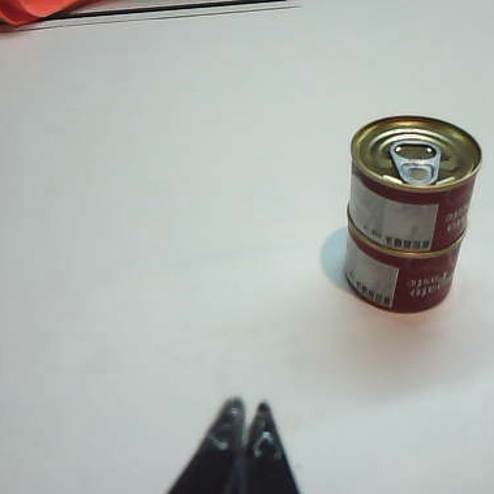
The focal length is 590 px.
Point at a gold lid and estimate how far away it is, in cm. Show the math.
Pixel: (417, 154)
Endpoints: (352, 153), (480, 153)
Span in the image = 480 - 352 = 128 px
True span ≈ 5.1 cm
Distance from the camera = focal length * true span / span in the image = 590 * 5.1 / 128 = 23.5 cm
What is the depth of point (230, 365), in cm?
25.0
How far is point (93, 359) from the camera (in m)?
0.252
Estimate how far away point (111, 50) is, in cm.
50.1
